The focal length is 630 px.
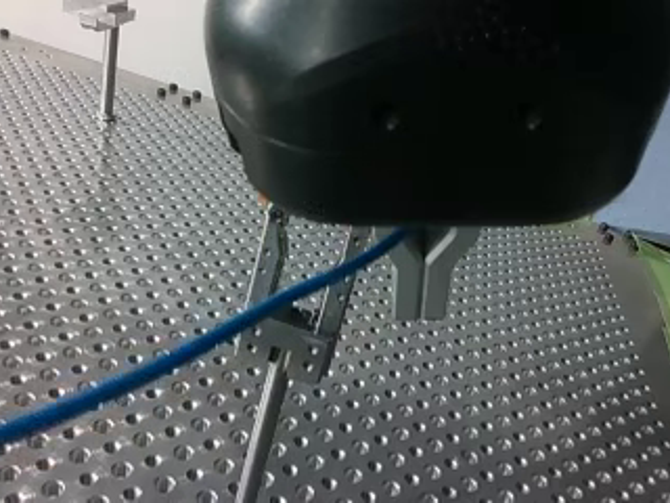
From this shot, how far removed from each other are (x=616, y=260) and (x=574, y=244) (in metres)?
0.046

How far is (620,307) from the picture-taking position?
557 mm

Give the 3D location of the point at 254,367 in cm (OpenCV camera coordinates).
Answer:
(-4.6, 6.7, 36.9)

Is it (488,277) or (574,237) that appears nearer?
(488,277)

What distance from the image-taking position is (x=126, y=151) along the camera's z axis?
0.587 metres

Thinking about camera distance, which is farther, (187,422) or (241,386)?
(241,386)

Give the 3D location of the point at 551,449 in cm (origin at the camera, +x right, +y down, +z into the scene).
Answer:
(12.9, 11.8, 37.1)

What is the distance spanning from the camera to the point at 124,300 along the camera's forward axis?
15.72 inches

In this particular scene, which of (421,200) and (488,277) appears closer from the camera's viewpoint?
(421,200)

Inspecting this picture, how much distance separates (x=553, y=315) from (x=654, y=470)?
0.162 meters

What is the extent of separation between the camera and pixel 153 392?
33.6cm

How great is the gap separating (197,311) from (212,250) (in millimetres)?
79

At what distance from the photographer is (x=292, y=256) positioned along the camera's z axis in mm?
495

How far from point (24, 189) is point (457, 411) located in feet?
1.146

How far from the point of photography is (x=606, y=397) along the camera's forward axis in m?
0.429

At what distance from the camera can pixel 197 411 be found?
32.9 cm

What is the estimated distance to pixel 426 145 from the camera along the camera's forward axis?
0.085 meters

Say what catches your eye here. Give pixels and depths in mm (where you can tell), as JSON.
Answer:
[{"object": "forked metal clip", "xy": [294, 338], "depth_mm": 201}, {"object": "thin post", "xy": [262, 441], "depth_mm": 233}, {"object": "blue cable", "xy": [162, 363]}]
